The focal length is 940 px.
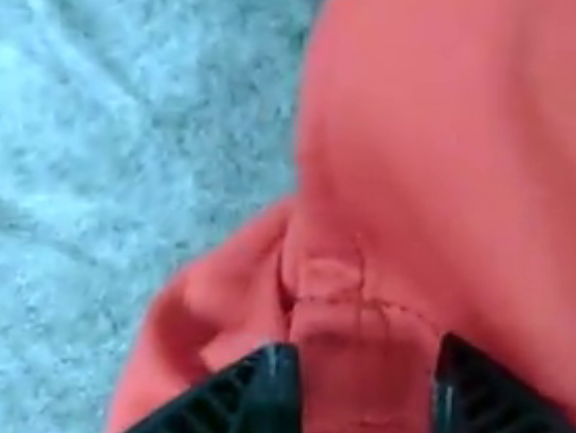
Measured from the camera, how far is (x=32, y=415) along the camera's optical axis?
145mm

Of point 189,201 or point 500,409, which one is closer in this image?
point 500,409

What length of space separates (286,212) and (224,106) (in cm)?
1.8

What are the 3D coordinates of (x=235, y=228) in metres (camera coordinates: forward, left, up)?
(0.140, 0.008, -0.002)

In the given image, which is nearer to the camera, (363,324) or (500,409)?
(500,409)

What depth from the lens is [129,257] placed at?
142 mm

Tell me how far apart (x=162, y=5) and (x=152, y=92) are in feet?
0.041

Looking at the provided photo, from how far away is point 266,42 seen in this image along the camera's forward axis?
13.7 cm

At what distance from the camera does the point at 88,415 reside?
145 millimetres

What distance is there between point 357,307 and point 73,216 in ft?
0.145

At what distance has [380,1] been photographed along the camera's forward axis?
0.123 metres

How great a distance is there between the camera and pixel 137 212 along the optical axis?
14.1cm

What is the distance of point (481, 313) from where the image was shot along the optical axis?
0.420ft

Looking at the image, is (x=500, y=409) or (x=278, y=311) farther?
(x=278, y=311)

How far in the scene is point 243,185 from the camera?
0.459 feet

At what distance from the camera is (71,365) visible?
144mm

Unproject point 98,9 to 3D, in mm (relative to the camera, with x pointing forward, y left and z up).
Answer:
(137, 27, 30)

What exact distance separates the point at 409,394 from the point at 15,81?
7.2 centimetres

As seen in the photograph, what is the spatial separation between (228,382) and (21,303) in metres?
0.040

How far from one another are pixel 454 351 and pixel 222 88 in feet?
0.165

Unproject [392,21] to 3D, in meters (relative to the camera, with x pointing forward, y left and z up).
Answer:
(0.123, -0.014, 0.026)
